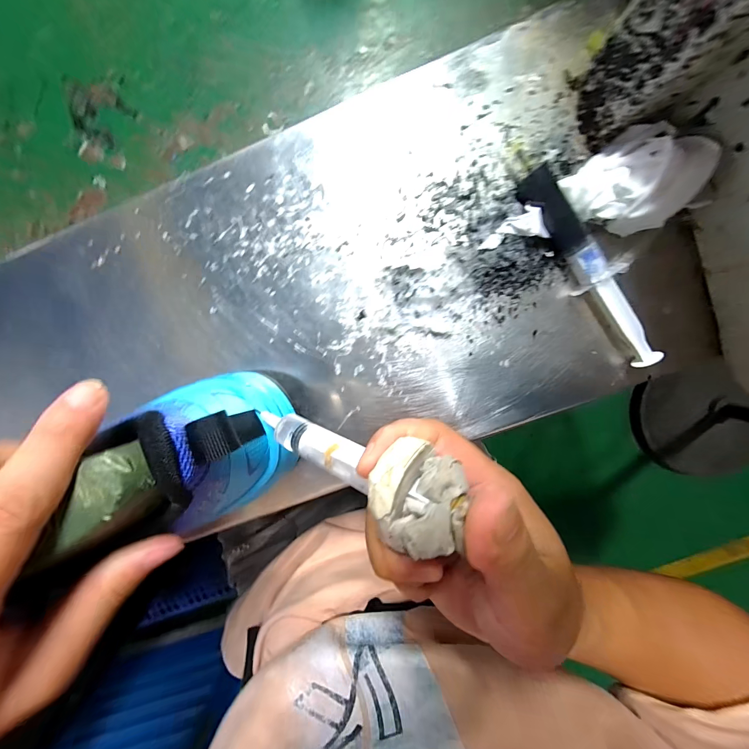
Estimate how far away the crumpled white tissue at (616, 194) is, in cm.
18.7
